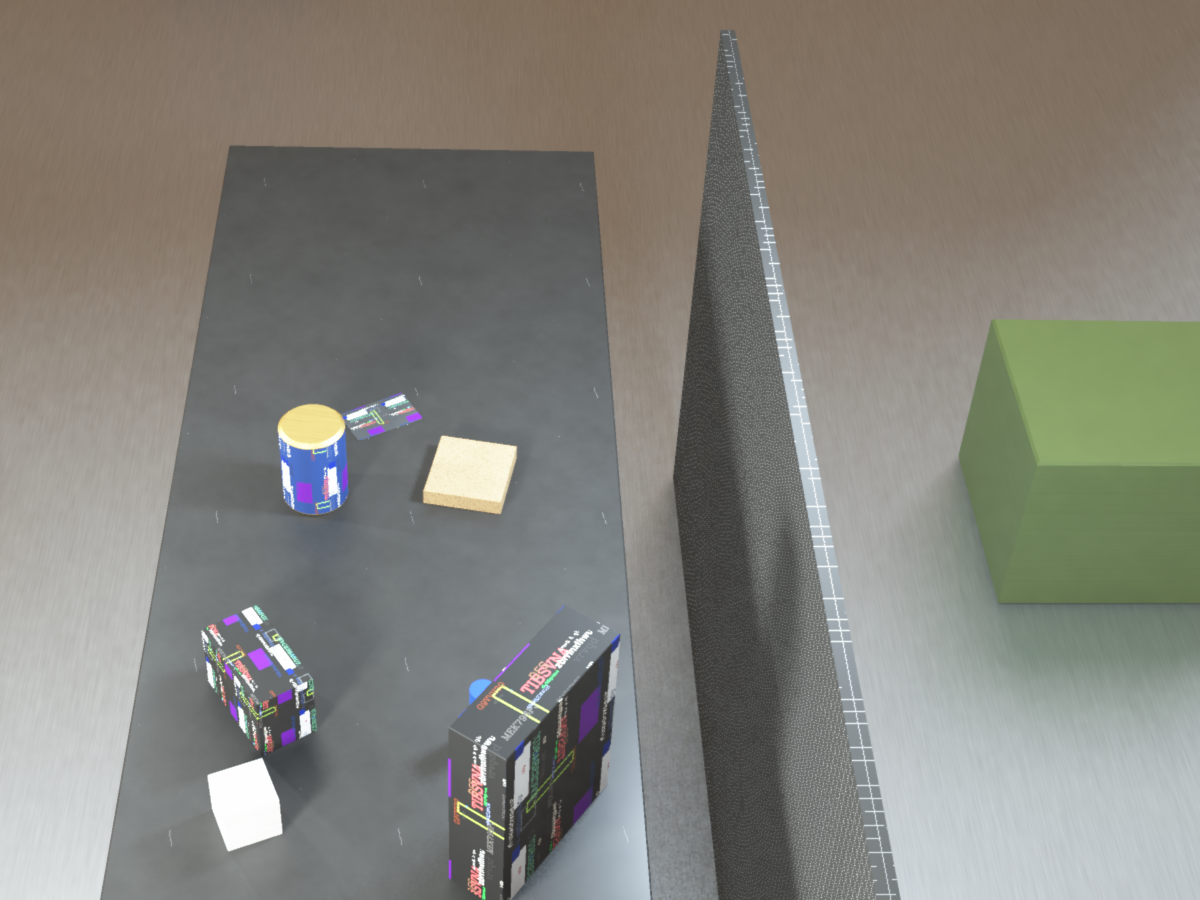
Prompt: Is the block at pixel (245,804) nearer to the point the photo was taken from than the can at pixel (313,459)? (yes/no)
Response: yes

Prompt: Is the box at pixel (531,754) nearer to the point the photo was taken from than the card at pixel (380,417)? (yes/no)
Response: yes

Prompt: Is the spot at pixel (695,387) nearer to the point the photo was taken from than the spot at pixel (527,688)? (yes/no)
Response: no

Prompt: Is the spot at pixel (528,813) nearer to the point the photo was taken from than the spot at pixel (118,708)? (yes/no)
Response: yes

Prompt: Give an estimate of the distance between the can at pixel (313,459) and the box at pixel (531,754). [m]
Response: Around 0.56 metres.

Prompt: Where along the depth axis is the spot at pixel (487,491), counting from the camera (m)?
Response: 2.18 metres, roughly.

